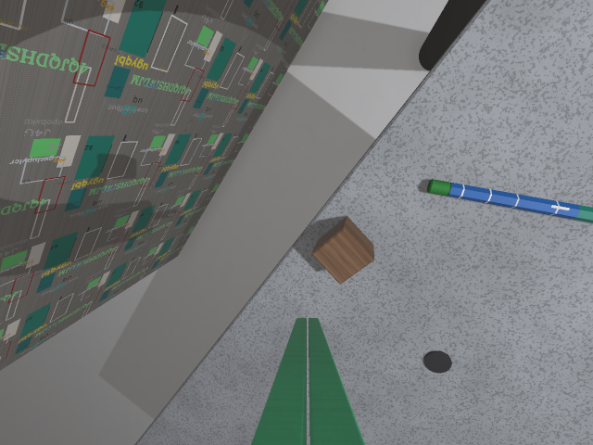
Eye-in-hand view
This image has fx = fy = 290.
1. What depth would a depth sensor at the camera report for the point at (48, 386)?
177.7 cm
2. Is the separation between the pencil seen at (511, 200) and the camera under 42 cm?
yes
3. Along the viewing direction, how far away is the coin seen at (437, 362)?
26.9 cm
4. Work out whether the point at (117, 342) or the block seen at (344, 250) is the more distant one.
the point at (117, 342)
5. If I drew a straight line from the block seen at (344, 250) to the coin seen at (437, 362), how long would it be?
15.0 cm
